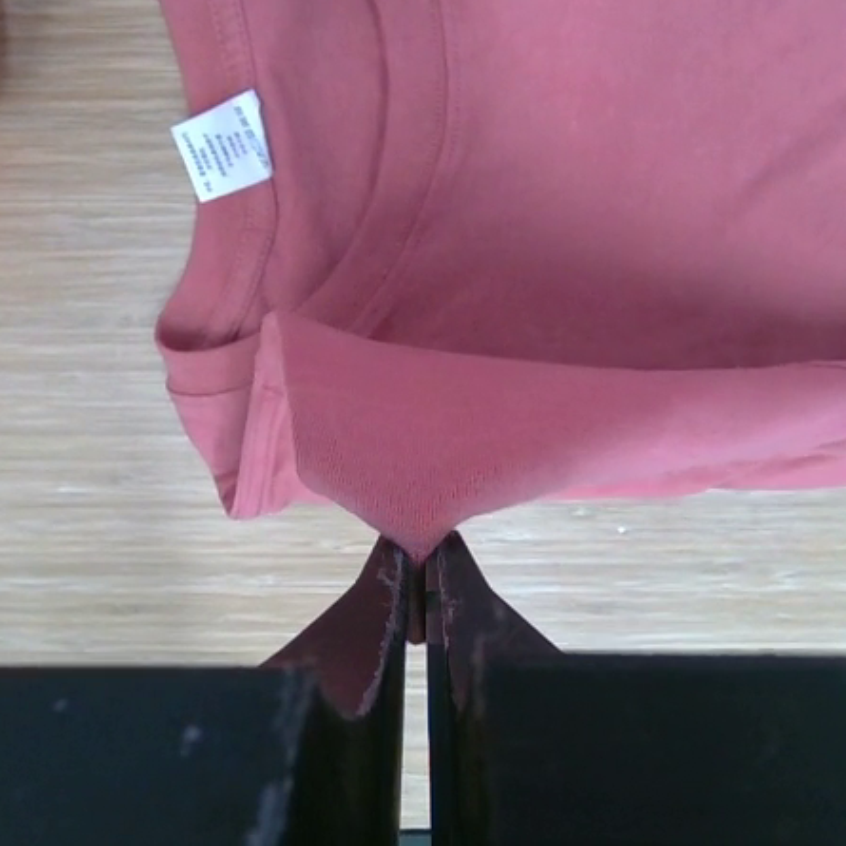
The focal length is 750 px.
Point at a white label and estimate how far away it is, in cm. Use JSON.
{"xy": [221, 143], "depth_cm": 25.1}
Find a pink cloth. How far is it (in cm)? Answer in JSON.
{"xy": [580, 238], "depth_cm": 26.7}
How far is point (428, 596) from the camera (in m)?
0.108
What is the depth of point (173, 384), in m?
0.292
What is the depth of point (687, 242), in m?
0.268
